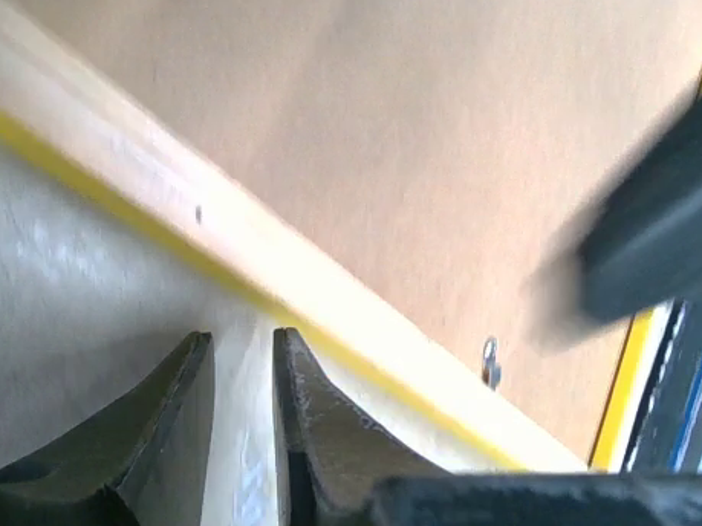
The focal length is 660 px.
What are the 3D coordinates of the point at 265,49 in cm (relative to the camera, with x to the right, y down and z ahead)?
(-2.0, -5.0, 15.0)

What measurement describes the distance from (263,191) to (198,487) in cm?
6.8

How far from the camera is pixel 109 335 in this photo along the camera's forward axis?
0.435ft

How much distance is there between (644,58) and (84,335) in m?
0.283

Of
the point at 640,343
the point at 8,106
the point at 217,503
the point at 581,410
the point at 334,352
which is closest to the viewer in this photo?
the point at 8,106

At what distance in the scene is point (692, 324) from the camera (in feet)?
1.454

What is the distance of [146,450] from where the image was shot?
79 mm

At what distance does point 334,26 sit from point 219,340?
84mm

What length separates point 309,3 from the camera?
0.158m

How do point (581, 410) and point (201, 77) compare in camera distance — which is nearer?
point (201, 77)

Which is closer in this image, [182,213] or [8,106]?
[8,106]

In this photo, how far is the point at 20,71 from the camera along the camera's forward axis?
0.353 feet

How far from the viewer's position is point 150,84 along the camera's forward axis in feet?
0.420

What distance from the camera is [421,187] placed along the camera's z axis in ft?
0.661

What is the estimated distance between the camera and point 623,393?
0.336m

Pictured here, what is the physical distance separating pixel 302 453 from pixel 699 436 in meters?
0.463

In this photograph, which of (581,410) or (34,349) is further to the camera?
(581,410)

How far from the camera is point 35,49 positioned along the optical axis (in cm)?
10.9

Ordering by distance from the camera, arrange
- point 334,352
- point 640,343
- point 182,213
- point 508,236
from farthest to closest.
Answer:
point 640,343 → point 508,236 → point 334,352 → point 182,213

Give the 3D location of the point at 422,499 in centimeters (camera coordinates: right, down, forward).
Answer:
(0.3, 1.2, 3.4)

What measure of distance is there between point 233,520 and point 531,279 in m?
0.146

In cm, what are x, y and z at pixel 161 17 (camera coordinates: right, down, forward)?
(-3.9, -5.0, 12.8)

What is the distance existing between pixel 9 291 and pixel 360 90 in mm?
103
